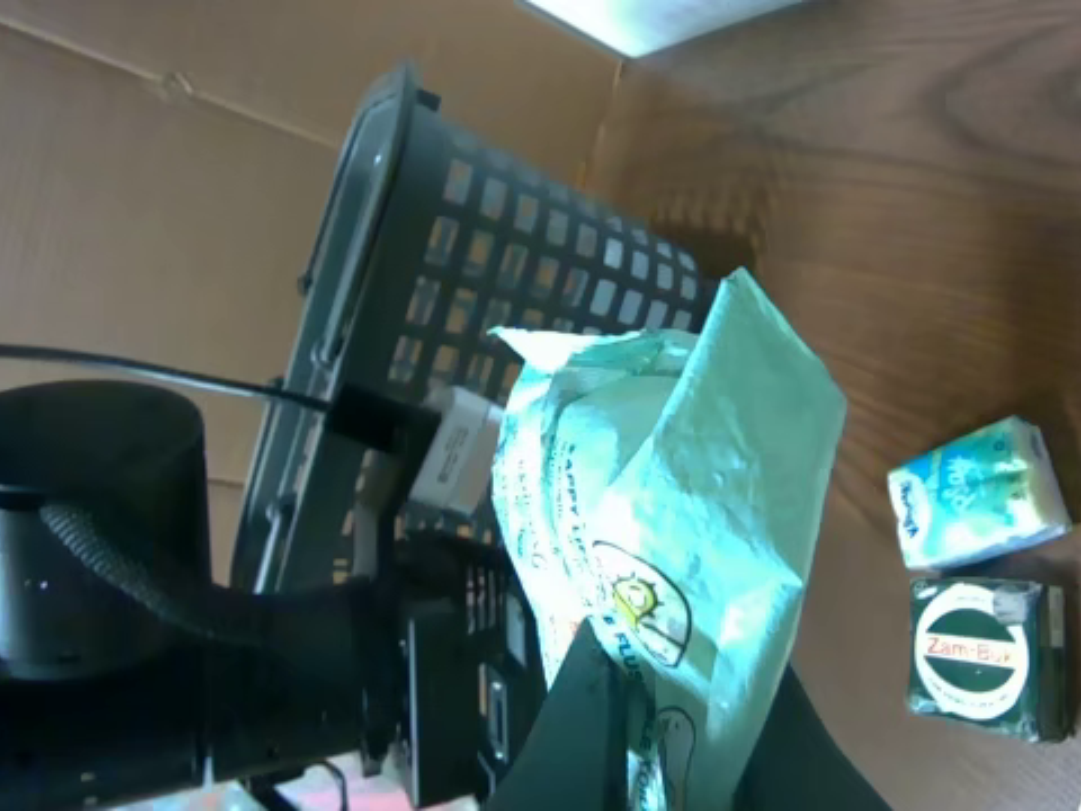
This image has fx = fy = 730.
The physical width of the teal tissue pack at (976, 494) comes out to 7.4 centimeters.
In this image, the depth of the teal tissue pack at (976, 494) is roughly 32.7 centimeters.
